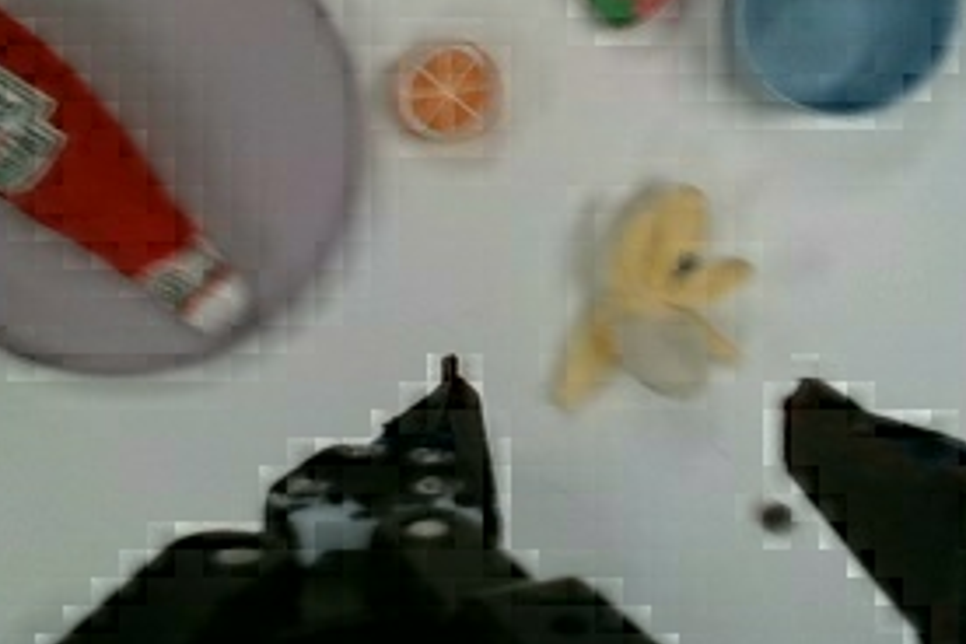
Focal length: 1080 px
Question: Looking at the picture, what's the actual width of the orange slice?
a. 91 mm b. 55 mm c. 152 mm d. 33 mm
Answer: b

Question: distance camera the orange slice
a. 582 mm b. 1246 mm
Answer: a

